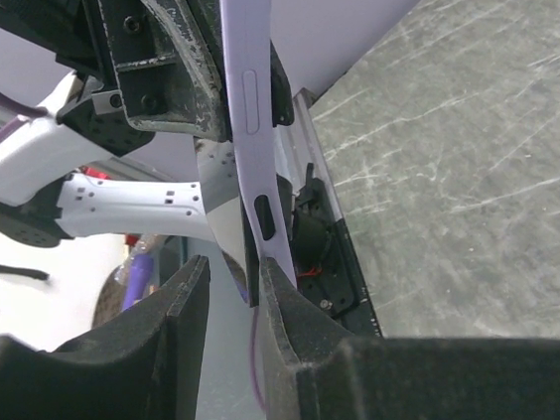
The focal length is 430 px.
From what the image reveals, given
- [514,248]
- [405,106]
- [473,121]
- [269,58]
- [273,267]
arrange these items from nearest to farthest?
[269,58]
[273,267]
[514,248]
[473,121]
[405,106]

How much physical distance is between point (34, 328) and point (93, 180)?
2309 millimetres

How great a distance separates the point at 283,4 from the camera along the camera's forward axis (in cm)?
60.8

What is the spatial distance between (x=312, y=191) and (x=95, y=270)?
2489 millimetres

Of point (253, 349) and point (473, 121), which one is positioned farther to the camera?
point (253, 349)

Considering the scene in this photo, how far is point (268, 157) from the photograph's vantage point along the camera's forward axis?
123 millimetres

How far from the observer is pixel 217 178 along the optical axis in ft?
0.595

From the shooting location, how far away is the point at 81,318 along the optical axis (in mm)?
2514

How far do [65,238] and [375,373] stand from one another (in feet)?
1.668

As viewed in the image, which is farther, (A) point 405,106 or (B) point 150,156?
(B) point 150,156

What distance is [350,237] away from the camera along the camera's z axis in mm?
533

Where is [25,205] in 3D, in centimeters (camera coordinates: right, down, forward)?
(-26.9, -0.5, 43.4)

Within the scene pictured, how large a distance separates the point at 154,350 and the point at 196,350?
5.2 cm

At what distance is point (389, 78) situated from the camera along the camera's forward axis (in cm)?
58.3

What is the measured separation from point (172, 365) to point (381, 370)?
0.065m

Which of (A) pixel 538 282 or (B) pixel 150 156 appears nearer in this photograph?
(A) pixel 538 282

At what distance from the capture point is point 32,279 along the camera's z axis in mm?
2456

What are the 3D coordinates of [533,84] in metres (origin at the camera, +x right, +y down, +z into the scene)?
(0.244, -0.121, 0.431)

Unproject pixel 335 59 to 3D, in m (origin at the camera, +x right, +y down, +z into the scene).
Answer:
(0.086, -0.238, 0.688)

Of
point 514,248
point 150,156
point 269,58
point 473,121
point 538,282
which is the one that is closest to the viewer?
point 269,58

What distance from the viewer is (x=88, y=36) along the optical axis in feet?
0.802

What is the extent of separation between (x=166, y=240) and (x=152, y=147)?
210 millimetres

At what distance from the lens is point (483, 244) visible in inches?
16.05
